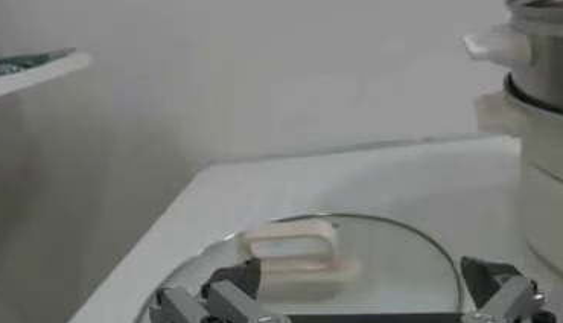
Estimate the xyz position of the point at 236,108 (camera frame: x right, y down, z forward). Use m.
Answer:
(-0.068, -0.082, 0.786)

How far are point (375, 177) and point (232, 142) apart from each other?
0.257 meters

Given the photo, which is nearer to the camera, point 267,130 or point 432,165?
point 432,165

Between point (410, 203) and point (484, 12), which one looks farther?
point (484, 12)

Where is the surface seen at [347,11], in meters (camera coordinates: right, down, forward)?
(0.094, -0.212, 0.696)

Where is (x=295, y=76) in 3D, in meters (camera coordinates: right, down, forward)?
(0.023, -0.126, 0.747)

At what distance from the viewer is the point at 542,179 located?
0.379 m

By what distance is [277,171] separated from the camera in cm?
74.1

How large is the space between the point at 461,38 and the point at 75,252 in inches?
29.90

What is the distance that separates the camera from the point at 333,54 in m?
0.722

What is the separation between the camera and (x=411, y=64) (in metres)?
0.703

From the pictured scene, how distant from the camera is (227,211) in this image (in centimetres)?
64.7

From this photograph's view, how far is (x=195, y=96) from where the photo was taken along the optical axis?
0.793m

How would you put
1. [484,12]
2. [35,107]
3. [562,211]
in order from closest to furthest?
[562,211], [484,12], [35,107]

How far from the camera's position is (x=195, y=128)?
813 millimetres

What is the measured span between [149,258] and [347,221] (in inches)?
8.73

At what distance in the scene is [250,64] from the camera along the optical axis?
75.6 centimetres

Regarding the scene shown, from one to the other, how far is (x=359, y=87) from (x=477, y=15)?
192 millimetres

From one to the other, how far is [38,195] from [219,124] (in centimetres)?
36.7

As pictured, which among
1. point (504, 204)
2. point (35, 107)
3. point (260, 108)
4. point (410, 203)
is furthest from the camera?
point (35, 107)

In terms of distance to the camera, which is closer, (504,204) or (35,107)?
(504,204)

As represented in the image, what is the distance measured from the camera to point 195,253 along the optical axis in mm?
561

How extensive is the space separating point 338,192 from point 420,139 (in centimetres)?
19.0
